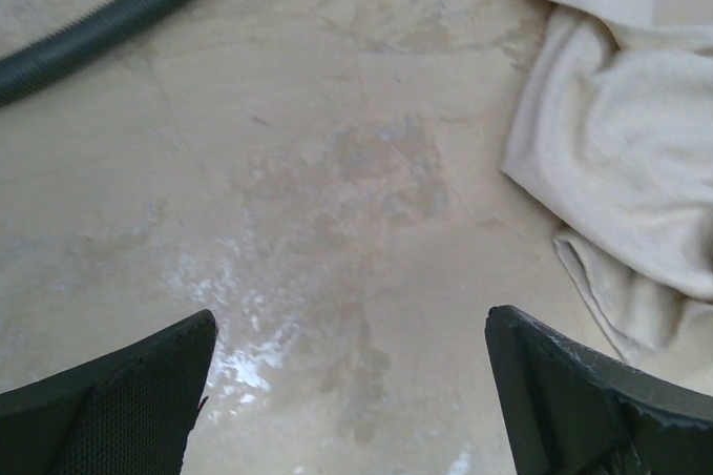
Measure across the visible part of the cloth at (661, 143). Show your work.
True size ≈ 21.6 cm
Opposite edges: (661, 27), (661, 349)
Size in pixels = 349 - 27 = 322 px
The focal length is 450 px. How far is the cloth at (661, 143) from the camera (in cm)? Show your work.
Depth = focal length × true size / size in pixels = 450 × 21.6 / 322 = 30.2 cm
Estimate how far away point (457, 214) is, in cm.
31.3
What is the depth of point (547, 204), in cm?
29.1
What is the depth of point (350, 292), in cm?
29.5
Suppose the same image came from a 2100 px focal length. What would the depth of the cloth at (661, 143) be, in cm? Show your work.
Depth = focal length × true size / size in pixels = 2100 × 21.6 / 322 = 140.9 cm
